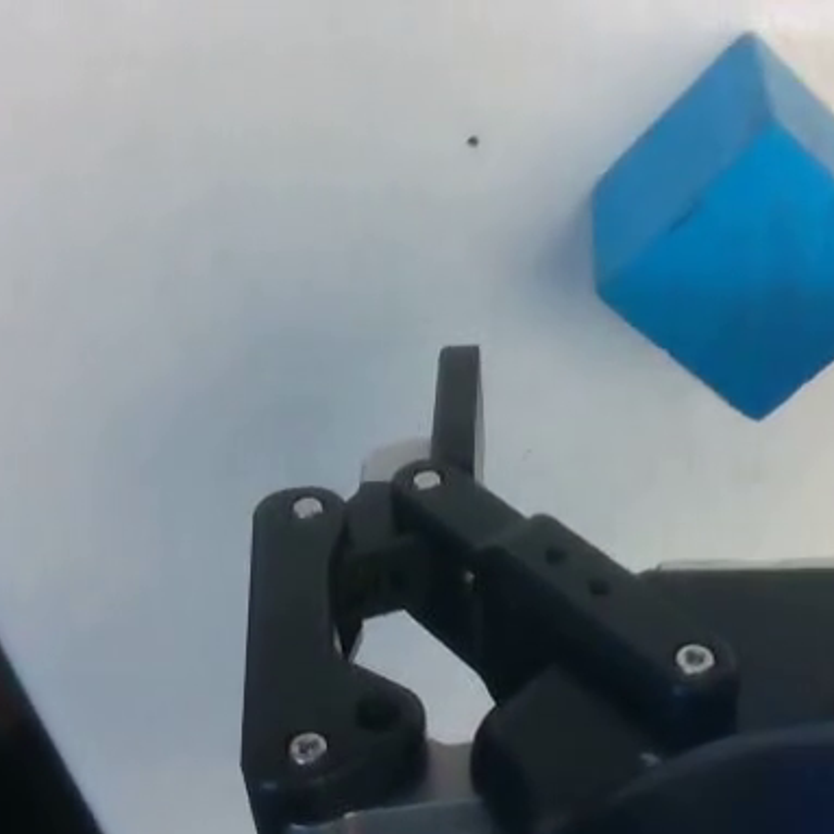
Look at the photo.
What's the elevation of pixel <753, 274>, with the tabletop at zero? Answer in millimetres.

54 mm

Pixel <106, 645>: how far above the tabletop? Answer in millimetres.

0 mm

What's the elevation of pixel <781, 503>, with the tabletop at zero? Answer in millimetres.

0 mm

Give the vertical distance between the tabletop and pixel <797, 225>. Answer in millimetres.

55 mm

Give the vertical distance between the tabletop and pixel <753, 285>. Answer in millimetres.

54 mm

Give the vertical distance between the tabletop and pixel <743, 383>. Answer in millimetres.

54 mm

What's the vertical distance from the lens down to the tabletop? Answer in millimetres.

298 mm

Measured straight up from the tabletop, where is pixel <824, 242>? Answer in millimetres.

55 mm

